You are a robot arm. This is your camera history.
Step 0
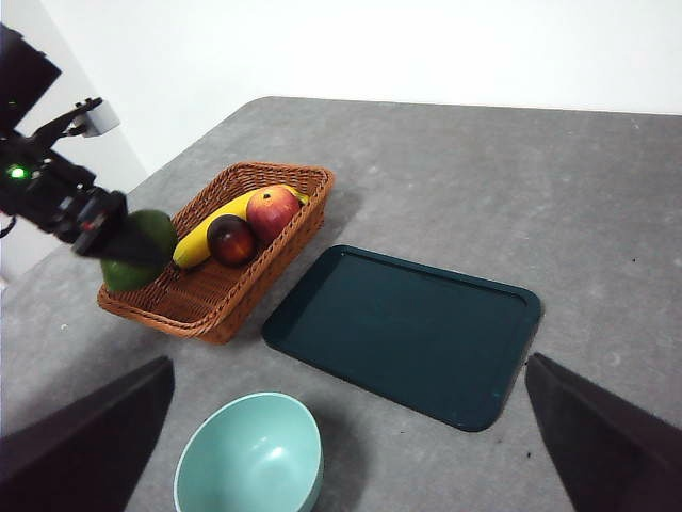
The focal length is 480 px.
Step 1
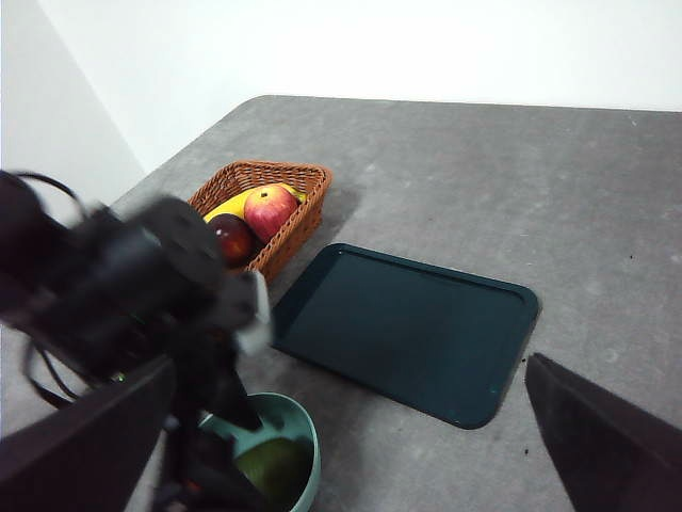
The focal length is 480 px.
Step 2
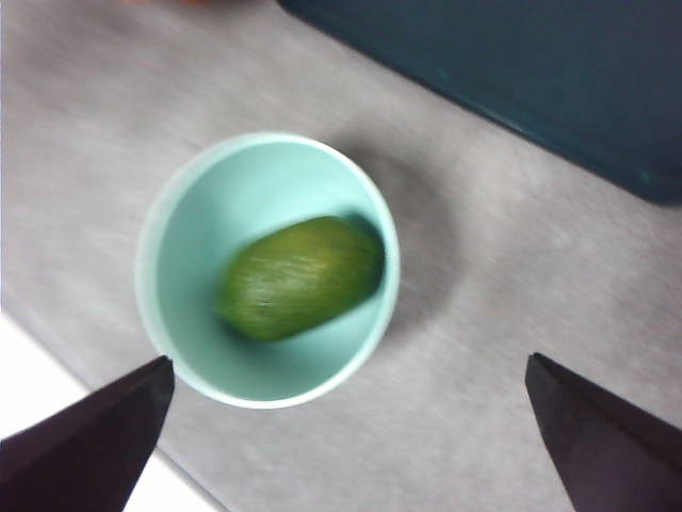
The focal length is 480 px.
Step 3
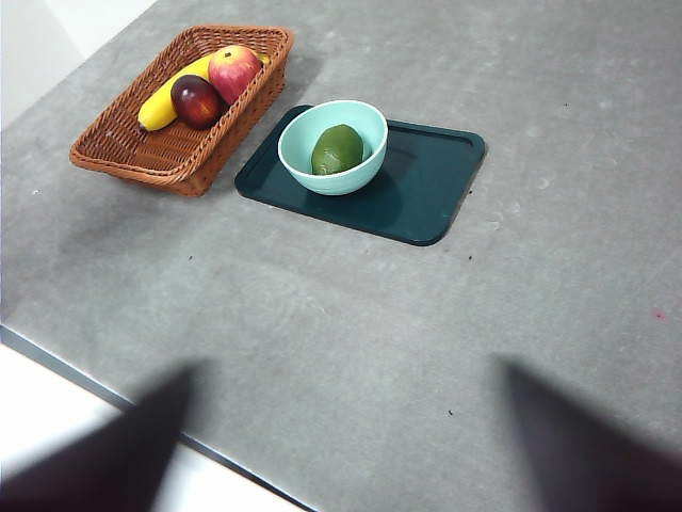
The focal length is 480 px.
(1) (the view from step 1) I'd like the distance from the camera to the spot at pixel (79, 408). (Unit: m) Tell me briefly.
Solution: Around 0.094 meters.
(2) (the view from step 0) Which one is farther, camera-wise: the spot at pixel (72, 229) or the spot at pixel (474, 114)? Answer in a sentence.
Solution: It would be the spot at pixel (474, 114).
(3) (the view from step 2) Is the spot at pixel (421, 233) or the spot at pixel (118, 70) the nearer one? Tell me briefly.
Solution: The spot at pixel (421, 233), by the look of it.
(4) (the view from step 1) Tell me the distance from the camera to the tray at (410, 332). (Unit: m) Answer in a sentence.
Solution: The camera is 0.486 meters from the tray at (410, 332).
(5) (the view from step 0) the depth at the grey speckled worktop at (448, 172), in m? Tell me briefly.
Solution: Estimated at 0.679 meters.
